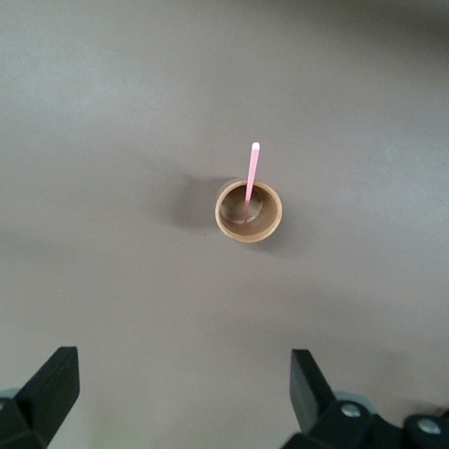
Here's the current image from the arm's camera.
To point straight at the pale-pink chopstick, the robot's hand shifts in its camera picture up.
To point straight at the tan cup, the robot's hand shifts in its camera picture up.
I need to move sideways to line up with the pale-pink chopstick, and the move is 6cm right.
